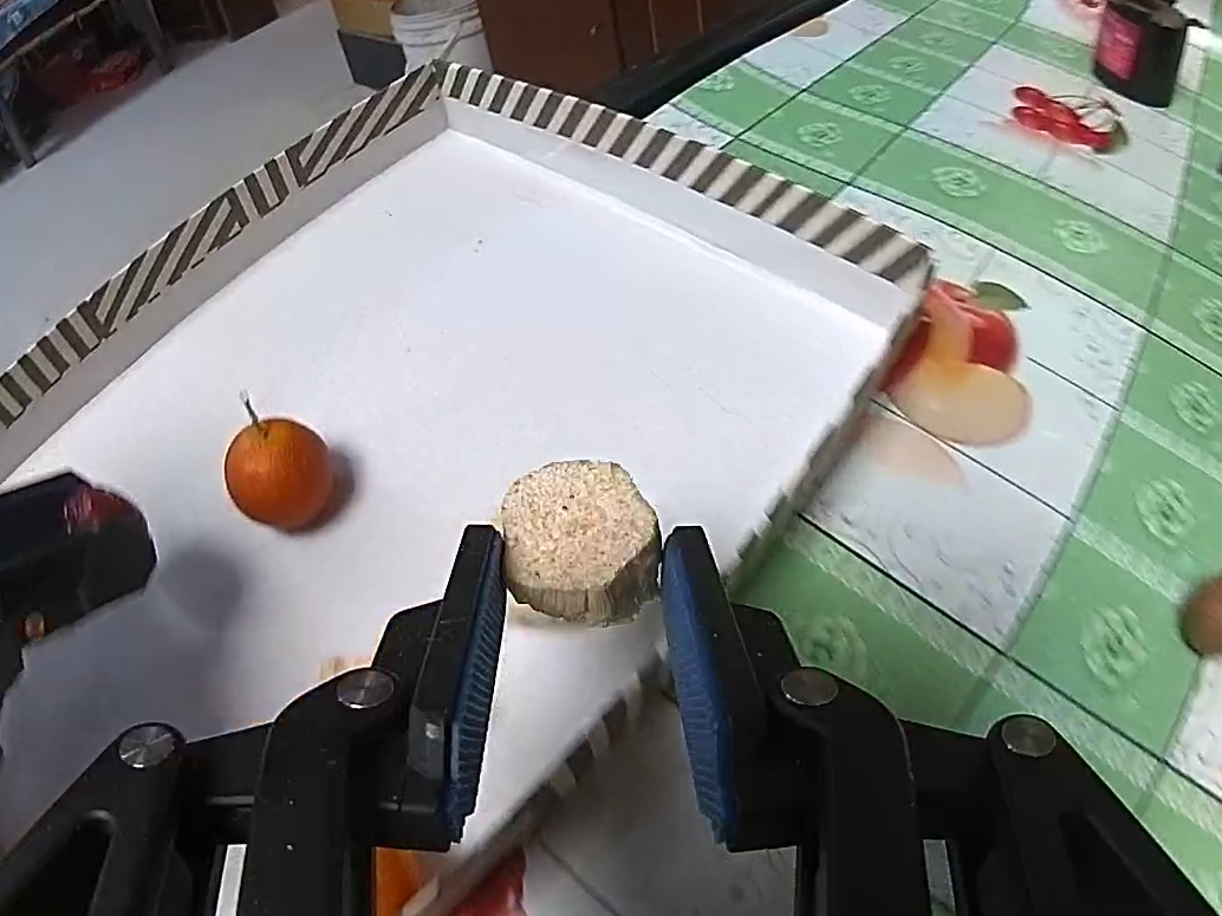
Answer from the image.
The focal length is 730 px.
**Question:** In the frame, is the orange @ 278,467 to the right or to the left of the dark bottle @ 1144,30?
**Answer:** Left.

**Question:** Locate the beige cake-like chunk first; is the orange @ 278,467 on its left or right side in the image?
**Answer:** Left.

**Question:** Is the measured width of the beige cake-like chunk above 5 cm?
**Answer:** No.

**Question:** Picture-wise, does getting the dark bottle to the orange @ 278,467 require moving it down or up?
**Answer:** Down.

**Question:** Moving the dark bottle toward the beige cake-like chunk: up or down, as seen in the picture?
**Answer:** Down.

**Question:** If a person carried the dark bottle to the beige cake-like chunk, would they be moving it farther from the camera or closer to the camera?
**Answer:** Closer.

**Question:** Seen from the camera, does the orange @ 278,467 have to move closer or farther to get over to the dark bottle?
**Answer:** Farther.

